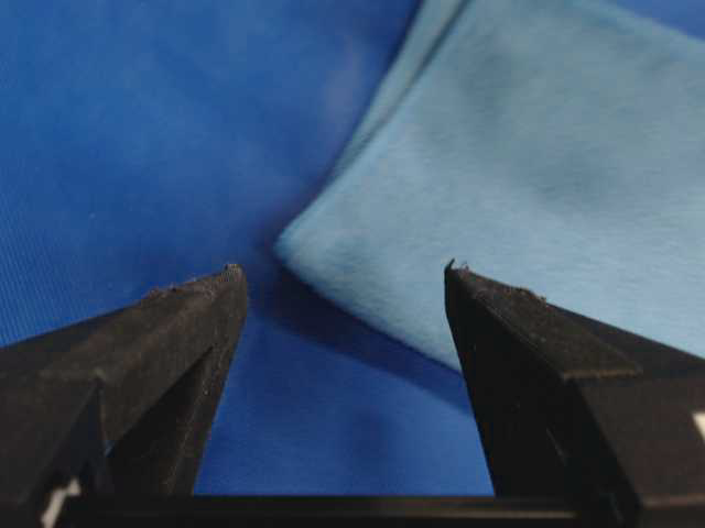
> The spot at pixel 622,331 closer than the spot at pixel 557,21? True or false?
True
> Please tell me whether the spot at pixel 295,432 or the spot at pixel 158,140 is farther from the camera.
The spot at pixel 158,140
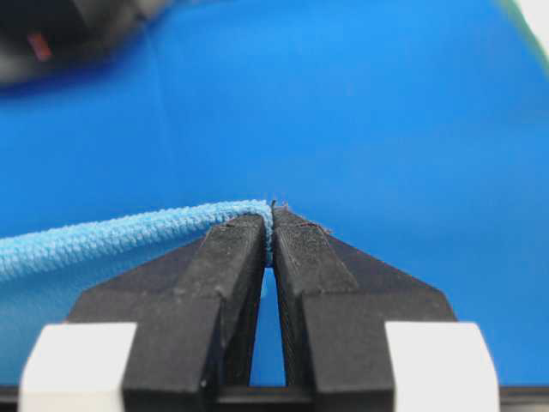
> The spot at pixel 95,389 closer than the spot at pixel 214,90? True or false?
True
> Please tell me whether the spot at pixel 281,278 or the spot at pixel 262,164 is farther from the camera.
The spot at pixel 262,164
